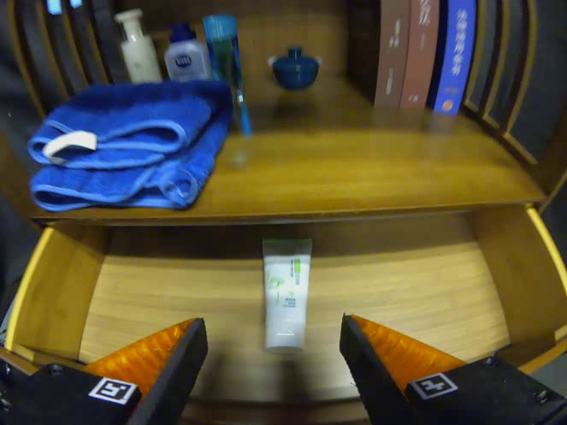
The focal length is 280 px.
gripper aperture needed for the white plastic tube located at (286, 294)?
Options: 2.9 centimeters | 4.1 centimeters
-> 4.1 centimeters
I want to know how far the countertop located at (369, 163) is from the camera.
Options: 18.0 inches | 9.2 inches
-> 9.2 inches
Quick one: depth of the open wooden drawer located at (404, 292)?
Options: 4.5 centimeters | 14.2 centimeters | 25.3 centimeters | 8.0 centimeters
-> 25.3 centimeters
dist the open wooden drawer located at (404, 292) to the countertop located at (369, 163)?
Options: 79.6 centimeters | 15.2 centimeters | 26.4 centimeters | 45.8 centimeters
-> 15.2 centimeters
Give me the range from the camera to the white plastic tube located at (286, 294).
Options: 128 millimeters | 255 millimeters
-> 255 millimeters
